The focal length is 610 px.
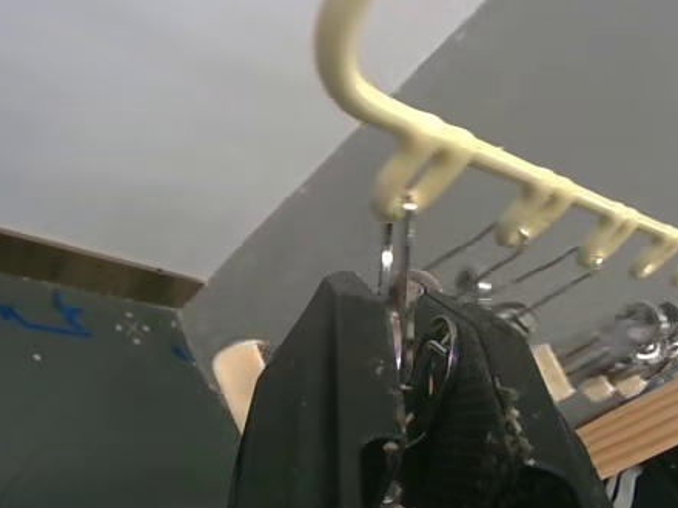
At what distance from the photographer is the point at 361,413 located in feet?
0.204

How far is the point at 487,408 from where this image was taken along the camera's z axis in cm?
6.8

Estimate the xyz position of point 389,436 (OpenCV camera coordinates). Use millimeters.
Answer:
(5, 19, 61)

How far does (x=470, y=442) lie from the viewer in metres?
0.068

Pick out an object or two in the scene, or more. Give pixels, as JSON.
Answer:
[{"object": "small grey clip", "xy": [392, 264]}]

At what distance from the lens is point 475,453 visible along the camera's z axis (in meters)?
0.067

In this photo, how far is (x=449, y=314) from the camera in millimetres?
83

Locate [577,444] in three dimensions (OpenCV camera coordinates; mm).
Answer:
(27, 22, 67)

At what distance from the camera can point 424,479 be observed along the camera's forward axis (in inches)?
2.85

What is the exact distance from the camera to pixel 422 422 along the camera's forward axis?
77 millimetres

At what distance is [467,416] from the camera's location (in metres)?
0.071
